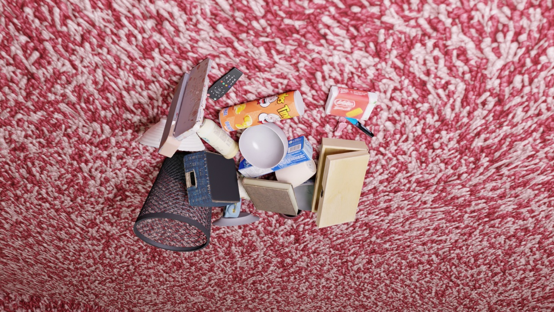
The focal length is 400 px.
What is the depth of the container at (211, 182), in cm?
114.6
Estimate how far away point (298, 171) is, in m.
1.159
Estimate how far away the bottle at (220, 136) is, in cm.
110.6
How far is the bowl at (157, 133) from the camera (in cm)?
107.4
